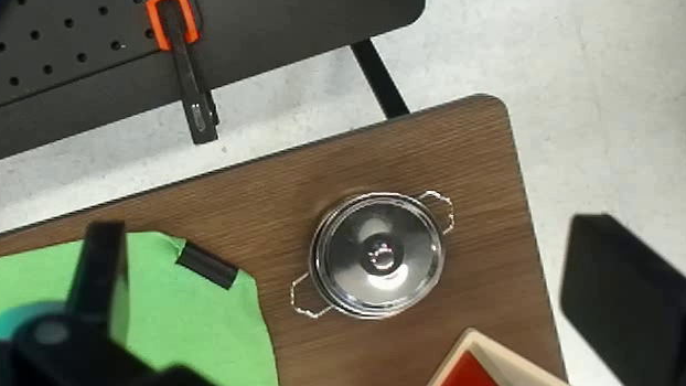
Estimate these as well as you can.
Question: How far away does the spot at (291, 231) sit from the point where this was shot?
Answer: 65.8 centimeters.

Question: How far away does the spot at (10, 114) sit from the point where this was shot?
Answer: 56.2 centimeters.

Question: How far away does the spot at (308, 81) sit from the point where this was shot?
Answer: 128.4 centimeters.

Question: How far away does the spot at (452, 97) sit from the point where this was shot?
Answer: 134.2 centimeters.

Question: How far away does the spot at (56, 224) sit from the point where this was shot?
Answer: 63.1 centimeters.

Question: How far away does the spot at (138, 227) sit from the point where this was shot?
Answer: 64.1 centimeters.

